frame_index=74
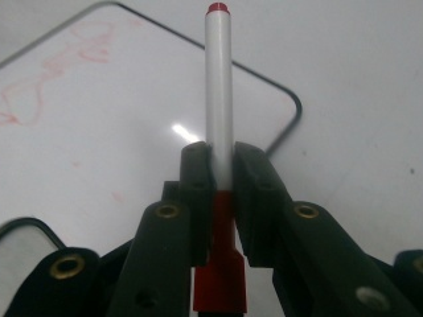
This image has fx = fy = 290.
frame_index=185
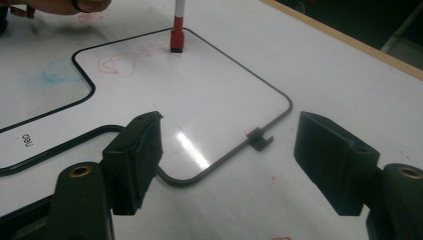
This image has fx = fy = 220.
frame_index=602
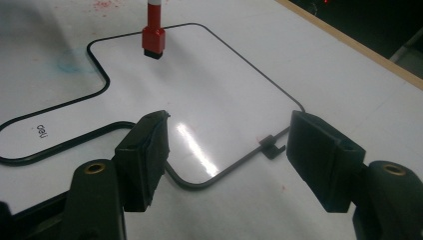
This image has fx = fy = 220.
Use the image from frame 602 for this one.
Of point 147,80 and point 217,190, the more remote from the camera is point 147,80.
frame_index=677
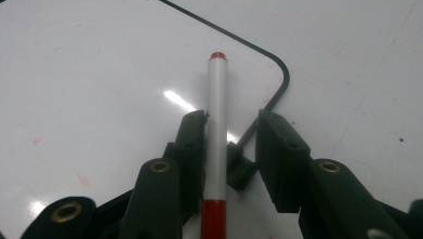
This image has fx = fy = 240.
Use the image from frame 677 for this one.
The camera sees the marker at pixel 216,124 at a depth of 0.101m.
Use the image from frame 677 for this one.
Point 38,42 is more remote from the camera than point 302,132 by 0.026m.
